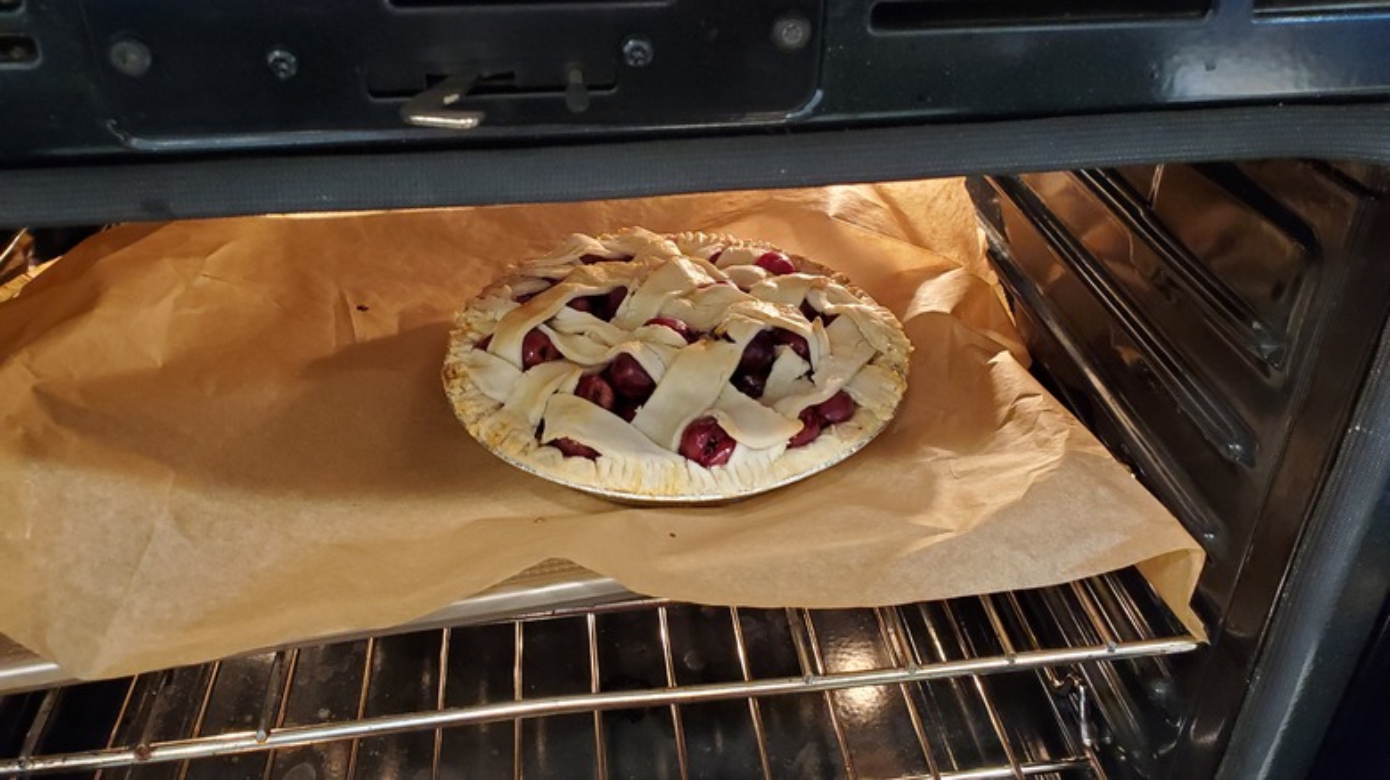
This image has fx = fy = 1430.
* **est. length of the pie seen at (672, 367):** 9.5 inches
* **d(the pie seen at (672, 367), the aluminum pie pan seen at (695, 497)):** 3.1 inches
